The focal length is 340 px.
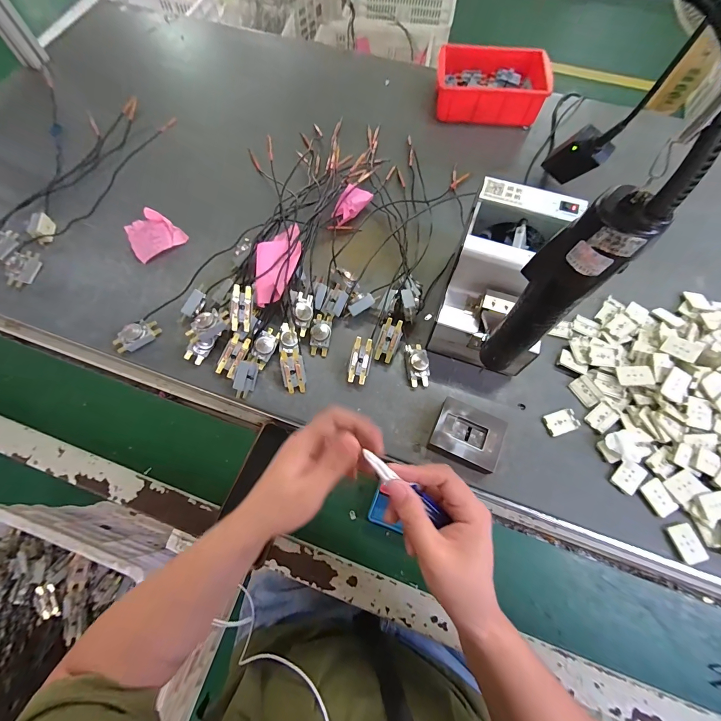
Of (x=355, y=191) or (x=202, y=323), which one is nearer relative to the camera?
(x=202, y=323)

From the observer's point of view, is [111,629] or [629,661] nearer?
[111,629]

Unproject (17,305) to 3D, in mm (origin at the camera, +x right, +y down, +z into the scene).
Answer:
(-507, -81, 509)

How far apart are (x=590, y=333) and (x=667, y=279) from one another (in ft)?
0.552

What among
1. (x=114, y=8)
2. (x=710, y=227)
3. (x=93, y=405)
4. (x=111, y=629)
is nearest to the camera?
(x=111, y=629)

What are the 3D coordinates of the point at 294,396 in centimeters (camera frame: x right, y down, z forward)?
(-8.7, 4.8, 45.7)

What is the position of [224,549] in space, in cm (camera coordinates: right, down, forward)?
(-11.4, 15.9, 28.9)

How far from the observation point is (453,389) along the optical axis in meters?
0.461

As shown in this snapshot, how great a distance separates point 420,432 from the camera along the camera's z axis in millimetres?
440

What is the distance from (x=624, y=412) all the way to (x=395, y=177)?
510mm

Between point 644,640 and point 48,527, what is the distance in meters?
0.849

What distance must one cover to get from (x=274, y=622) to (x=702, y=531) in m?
0.544

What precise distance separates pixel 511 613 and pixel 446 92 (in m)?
0.805

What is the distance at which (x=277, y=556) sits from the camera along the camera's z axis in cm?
41.3

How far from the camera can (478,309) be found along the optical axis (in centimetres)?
40.4

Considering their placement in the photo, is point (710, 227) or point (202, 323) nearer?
point (202, 323)

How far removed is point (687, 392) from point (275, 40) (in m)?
1.016

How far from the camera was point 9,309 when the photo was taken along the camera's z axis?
0.510 meters

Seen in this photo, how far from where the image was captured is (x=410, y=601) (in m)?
0.398

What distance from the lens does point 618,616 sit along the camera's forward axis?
0.393 meters

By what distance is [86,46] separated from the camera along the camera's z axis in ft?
2.470

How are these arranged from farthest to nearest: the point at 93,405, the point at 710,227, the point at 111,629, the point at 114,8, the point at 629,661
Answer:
1. the point at 114,8
2. the point at 710,227
3. the point at 93,405
4. the point at 629,661
5. the point at 111,629

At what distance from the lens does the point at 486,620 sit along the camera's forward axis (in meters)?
0.254
